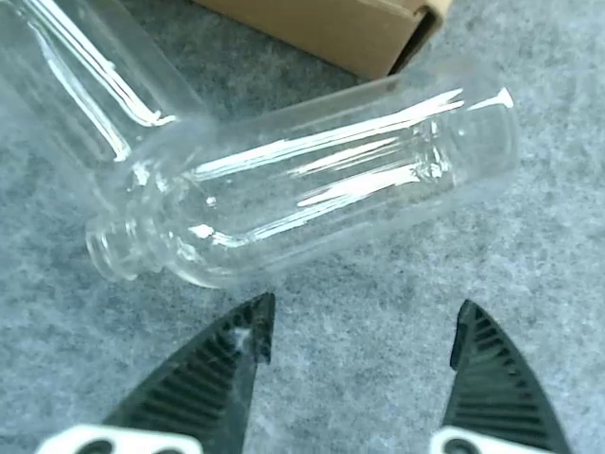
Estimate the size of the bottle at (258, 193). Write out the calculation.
Actual size: about 14.4 cm
Edges: (87, 240), (516, 124)
Size in the image = sqrt((516 - 87)^2 + (240 - 124)^2) = 444 px
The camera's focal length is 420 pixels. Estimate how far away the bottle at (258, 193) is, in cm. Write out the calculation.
Depth = focal length * actual size / size in the image = 420 * 14.4 / 444 = 13.6 cm
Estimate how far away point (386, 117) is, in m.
0.14
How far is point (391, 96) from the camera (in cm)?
14.3
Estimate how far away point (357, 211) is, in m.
0.14
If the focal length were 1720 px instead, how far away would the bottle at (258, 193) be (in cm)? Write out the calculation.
Depth = focal length * actual size / size in the image = 1720 * 14.4 / 444 = 55.8 cm
